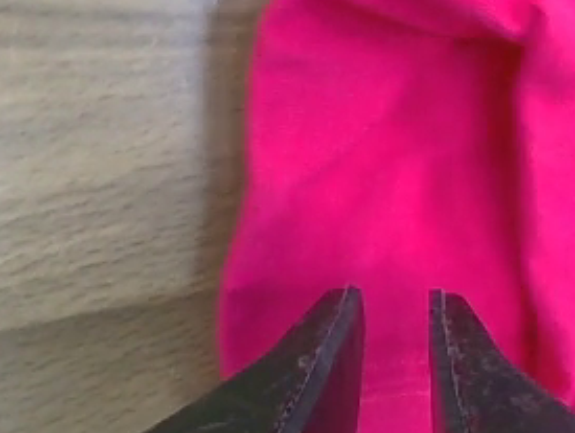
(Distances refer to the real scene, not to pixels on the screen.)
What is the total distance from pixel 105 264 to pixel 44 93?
3.3 centimetres

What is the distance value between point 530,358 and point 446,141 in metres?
0.052

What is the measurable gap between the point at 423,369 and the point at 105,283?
0.067 meters

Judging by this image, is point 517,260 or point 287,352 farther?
point 517,260

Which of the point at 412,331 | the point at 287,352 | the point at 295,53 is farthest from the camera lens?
the point at 412,331

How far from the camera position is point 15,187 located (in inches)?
6.05

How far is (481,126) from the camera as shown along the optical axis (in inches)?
6.49

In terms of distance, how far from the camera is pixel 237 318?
6.38 inches

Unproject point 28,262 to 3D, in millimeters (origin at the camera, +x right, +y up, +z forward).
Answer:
(-46, -8, 156)

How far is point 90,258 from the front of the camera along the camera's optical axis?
0.159 m

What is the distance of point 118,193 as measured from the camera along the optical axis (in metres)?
0.159

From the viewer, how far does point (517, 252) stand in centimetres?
16.8

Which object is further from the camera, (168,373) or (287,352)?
(168,373)

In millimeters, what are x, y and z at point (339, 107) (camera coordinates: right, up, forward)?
(10, 21, 158)

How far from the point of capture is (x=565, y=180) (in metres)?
0.154

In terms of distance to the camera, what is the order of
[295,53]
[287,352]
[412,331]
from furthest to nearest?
[412,331]
[295,53]
[287,352]

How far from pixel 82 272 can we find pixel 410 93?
71 mm

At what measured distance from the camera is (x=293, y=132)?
0.513 feet

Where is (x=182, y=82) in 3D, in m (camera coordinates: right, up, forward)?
(-0.019, 0.025, 0.159)

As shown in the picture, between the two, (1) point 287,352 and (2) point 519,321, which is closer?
(1) point 287,352

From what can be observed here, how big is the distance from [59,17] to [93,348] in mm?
61

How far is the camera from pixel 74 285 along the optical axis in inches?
6.27

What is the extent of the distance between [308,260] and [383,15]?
0.162 ft
